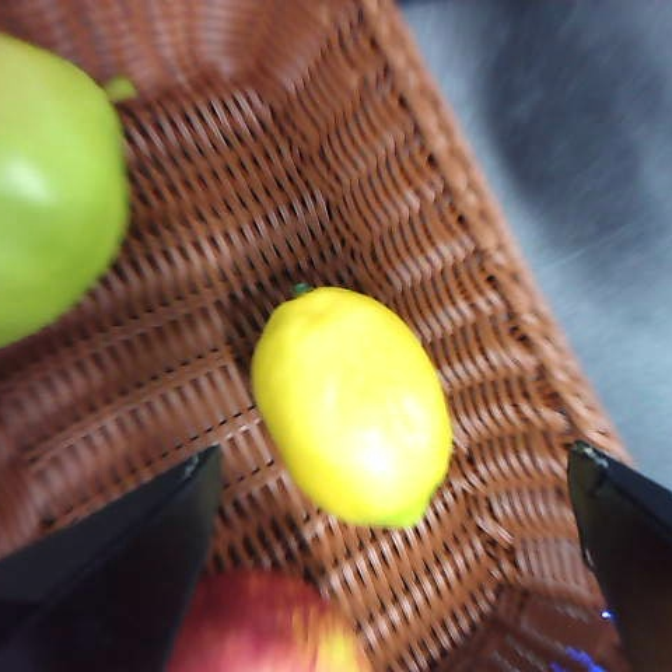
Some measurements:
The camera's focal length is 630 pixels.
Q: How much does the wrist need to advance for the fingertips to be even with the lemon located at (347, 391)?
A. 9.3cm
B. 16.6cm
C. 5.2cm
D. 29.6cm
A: C.
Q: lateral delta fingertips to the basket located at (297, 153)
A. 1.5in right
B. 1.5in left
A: B.
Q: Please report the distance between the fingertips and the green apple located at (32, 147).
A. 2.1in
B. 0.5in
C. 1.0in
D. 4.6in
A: D.
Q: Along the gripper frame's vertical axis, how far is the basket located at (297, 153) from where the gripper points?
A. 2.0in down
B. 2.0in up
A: B.
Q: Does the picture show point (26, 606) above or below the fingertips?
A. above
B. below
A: B.
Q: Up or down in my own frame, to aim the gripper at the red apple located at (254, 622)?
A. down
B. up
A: A.
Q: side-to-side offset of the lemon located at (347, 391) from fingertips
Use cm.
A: 1.4cm left.
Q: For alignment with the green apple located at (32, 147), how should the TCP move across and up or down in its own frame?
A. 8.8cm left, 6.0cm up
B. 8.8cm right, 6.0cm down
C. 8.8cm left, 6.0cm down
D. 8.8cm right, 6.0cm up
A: A.
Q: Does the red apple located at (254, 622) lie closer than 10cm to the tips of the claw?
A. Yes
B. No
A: A.
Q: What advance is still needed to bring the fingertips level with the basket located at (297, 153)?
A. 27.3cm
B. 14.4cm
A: B.
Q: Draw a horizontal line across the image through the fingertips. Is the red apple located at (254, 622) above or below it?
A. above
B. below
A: B.
